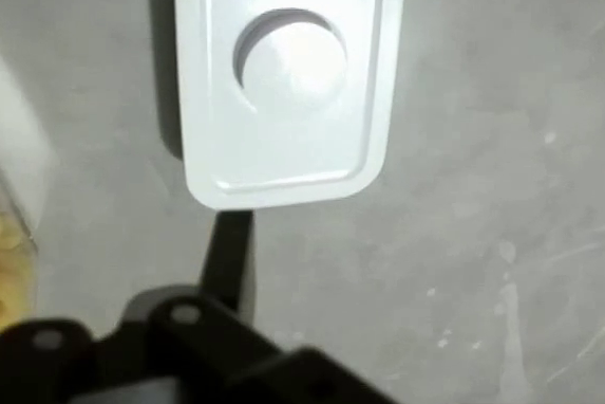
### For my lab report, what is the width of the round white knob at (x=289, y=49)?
Approx. 5.1 cm

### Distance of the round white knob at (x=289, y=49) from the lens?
Approx. 34.9 cm

